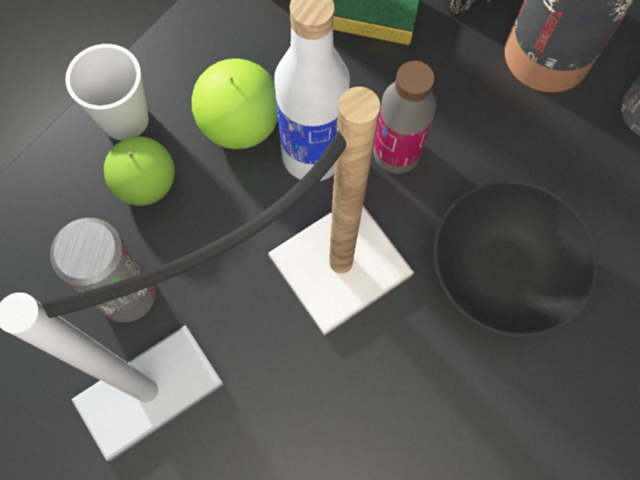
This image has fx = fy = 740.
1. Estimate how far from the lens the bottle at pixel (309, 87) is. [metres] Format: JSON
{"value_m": 0.563}
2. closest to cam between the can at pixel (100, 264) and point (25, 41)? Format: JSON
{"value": "can at pixel (100, 264)"}
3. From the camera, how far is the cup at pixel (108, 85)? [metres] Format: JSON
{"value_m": 0.712}
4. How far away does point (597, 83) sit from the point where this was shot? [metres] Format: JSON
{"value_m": 0.750}
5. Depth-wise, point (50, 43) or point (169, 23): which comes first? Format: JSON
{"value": "point (169, 23)"}
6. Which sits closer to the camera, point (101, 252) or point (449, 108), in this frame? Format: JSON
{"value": "point (101, 252)"}
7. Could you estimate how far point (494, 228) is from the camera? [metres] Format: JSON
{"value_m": 0.692}
